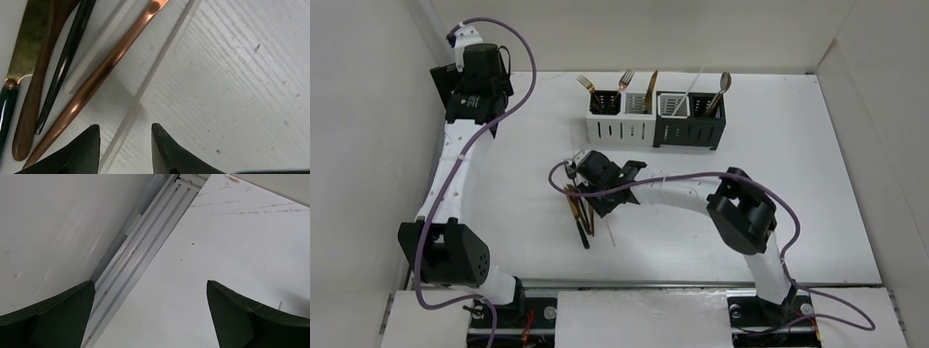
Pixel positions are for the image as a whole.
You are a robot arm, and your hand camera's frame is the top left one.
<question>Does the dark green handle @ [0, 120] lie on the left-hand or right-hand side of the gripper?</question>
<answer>left</answer>
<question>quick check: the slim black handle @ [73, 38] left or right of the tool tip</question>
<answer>left</answer>
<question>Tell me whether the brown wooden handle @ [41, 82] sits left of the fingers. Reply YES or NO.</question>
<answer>YES</answer>
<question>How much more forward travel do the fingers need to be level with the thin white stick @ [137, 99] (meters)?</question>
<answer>0.022 meters</answer>
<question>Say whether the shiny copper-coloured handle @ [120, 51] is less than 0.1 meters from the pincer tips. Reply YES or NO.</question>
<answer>YES</answer>
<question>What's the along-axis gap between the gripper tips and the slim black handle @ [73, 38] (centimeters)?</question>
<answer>3.9 centimeters</answer>
